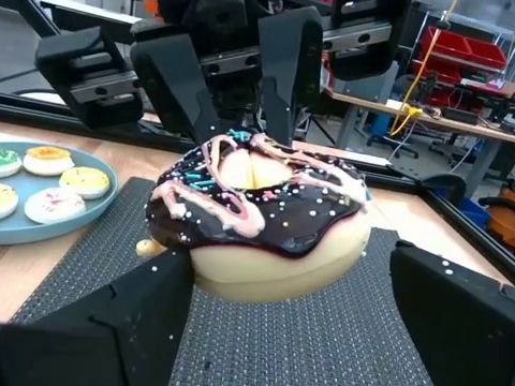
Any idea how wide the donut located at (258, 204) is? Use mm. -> 65 mm.
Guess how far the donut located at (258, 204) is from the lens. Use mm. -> 100 mm.
